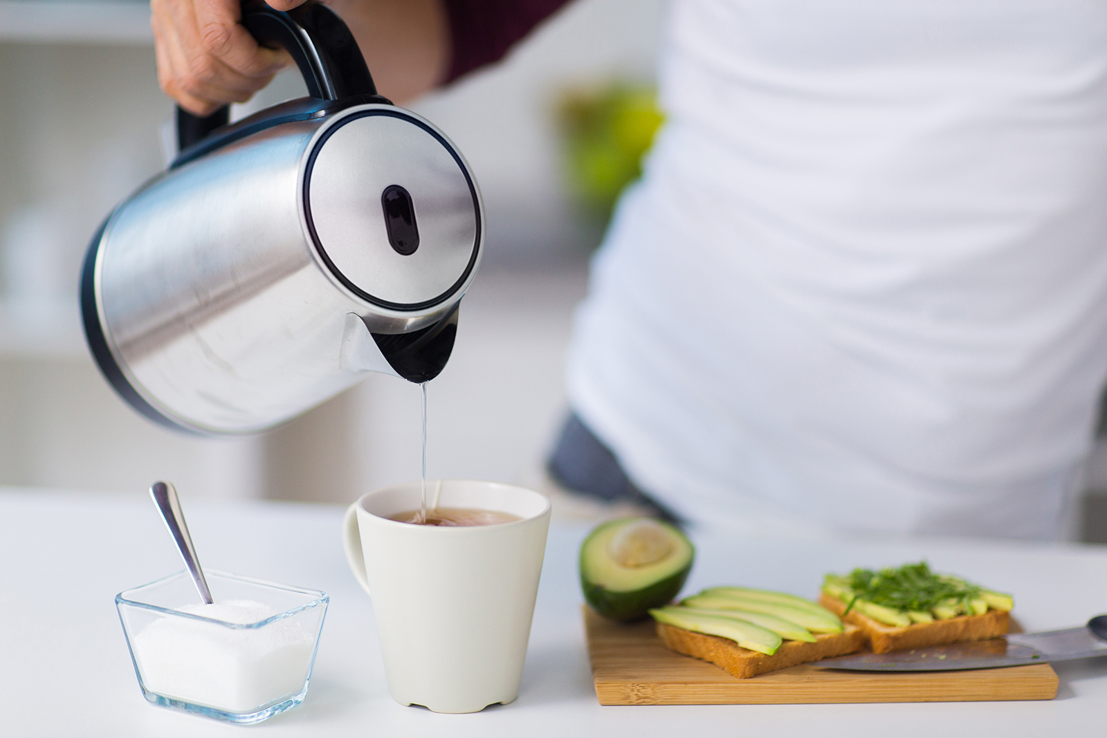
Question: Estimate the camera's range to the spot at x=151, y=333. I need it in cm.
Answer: I'd estimate 76.5 cm.

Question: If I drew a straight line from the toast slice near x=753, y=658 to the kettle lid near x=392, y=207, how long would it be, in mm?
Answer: Somewhere around 272 mm.

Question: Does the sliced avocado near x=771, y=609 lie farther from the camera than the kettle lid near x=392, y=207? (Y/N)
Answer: Y

